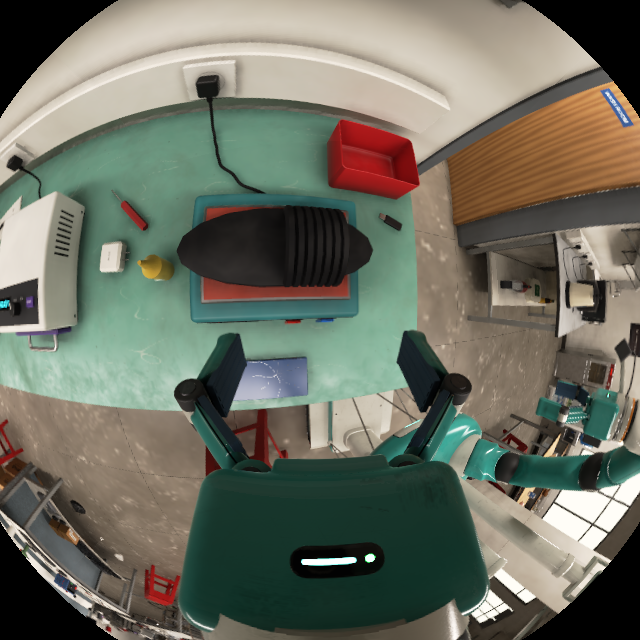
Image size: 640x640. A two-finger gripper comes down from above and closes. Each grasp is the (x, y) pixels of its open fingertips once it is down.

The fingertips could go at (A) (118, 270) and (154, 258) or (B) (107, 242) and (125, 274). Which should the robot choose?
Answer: B

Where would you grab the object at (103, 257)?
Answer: [[101, 273], [135, 247]]

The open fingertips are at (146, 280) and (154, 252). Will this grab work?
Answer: Yes

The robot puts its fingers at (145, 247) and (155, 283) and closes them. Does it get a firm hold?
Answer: Yes

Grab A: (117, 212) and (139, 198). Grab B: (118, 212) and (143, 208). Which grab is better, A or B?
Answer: A

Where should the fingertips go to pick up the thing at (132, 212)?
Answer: [[128, 224], [141, 208]]

